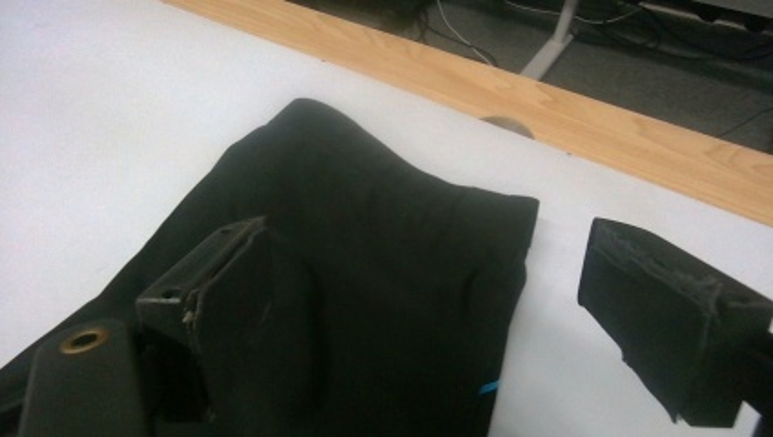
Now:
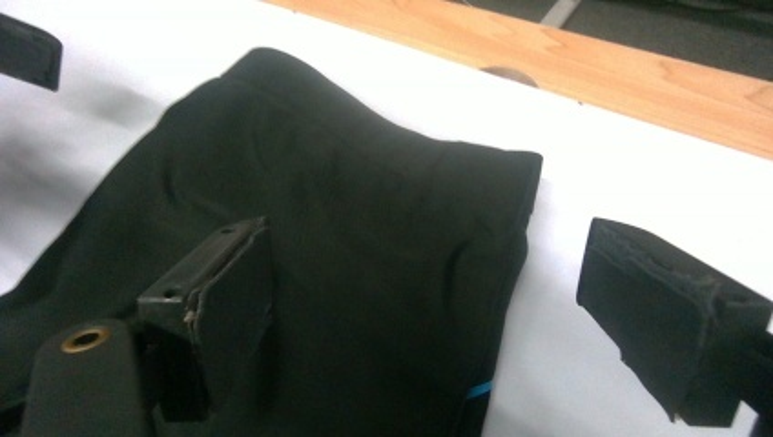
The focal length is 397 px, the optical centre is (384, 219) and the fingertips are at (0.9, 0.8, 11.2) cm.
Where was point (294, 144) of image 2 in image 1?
[336, 183]
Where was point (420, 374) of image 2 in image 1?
[440, 375]
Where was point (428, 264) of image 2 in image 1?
[447, 286]
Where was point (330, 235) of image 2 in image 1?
[367, 261]
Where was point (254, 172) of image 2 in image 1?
[302, 205]
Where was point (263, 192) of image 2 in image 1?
[312, 223]
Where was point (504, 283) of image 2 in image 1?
[508, 302]
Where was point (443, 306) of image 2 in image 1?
[460, 320]
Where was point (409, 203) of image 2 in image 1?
[432, 235]
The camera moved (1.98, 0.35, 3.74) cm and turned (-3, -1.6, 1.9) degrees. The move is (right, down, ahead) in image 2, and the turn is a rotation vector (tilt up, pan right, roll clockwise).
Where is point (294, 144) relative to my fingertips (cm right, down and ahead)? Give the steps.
Match in image 1: (336, 183)
Lens distortion: small
Corrected for the turn = (336, 183) rotated by (3, 1.6, -1.9) degrees = (345, 164)
Disparity in x = 345 - 294 = 51 px
Pixels from centre = 345 - 384 = -39 px
Depth = (focal length * move right - pixels from centre * move ahead) / disparity = (397 * 1.98 - (-39) * 3.74) / 51 = (786.06 - (-145.86)) / 51 = 931.92 / 51 = 18.3 cm
Right of the camera = (x - centre x) * depth / focal length = (294 - 384) * 18.3 / 397 = -4.1 cm
Down from the camera = (y - centre y) * depth / focal length = (144 - 219) * 18.3 / 397 = -3.5 cm
Offset = (right, down, depth) - fingertips = (-4.1, -3.5, 18.3) - (0.9, 0.8, 11.2) = (-5.0, -4.3, 7.1) cm
Between the fingers? no
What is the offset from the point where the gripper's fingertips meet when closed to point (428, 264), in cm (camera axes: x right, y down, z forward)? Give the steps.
Match in image 1: (447, 286)
Lens distortion: small
Corrected for the turn = (447, 286) rotated by (3, 1.6, -1.9) degrees = (460, 263)
Disparity in x = 460 - 428 = 32 px
Pixels from centre = 460 - 384 = 76 px
Depth = (focal length * move right - pixels from centre * move ahead) / disparity = (397 * 1.98 - 76 * 3.74) / 32 = (786.06 - 284.24) / 32 = 501.82 / 32 = 15.7 cm
Right of the camera = (x - centre x) * depth / focal length = (428 - 384) * 15.7 / 397 = 1.7 cm
Down from the camera = (y - centre y) * depth / focal length = (264 - 219) * 15.7 / 397 = 1.8 cm
Offset = (right, down, depth) - fingertips = (1.7, 1.8, 15.7) - (0.9, 0.8, 11.2) = (0.8, 1.0, 4.5) cm
Between the fingers? no
